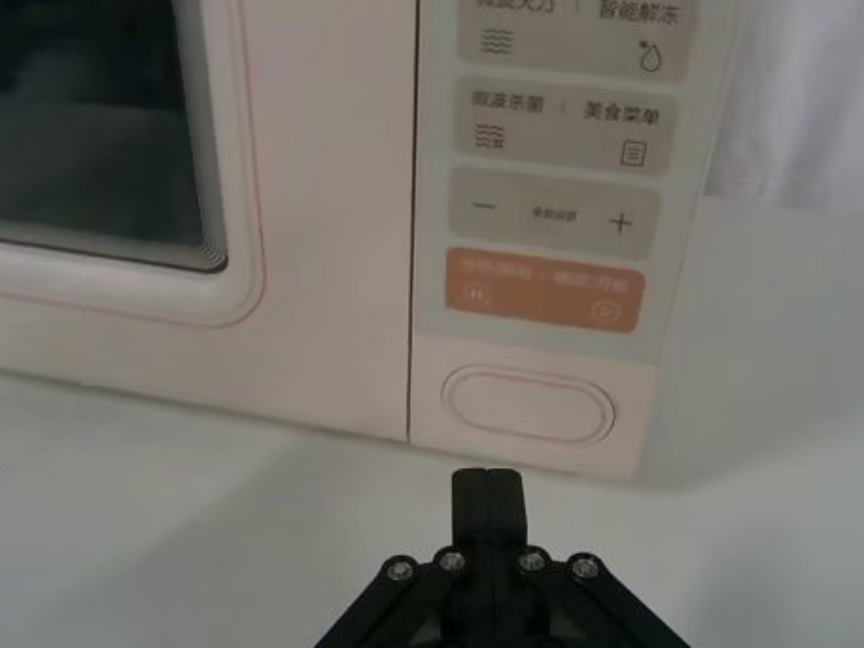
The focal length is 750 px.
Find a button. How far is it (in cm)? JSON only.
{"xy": [526, 407], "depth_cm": 24.8}
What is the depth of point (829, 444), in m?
0.296
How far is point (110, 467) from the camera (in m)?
0.268
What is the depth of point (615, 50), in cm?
18.6
